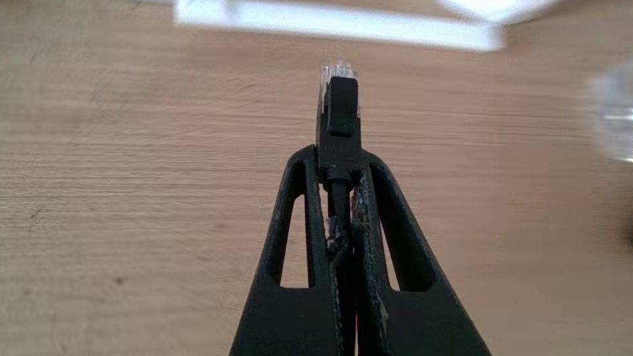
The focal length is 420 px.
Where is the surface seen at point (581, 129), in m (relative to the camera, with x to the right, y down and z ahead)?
(0.172, -0.032, 0.281)

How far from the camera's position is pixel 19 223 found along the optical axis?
0.20 meters

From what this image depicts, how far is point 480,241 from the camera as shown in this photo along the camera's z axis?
0.24 metres

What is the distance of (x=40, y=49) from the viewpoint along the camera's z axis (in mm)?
221

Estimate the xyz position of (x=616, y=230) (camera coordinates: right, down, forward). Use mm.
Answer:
(183, 32, 265)

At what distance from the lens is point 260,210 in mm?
221

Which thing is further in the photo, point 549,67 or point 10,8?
point 549,67

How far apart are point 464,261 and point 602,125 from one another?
0.461 ft

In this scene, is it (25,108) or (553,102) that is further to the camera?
(553,102)

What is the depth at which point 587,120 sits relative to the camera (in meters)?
0.28

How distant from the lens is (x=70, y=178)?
205 millimetres

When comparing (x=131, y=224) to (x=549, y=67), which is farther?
(x=549, y=67)

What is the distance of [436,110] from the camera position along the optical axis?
263mm

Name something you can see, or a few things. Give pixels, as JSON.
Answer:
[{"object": "ethernet cable", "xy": [339, 109]}]

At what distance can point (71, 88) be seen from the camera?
0.22 meters

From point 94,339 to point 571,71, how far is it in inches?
12.97

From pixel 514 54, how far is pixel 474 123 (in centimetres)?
6.4

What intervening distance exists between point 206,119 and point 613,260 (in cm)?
25.3
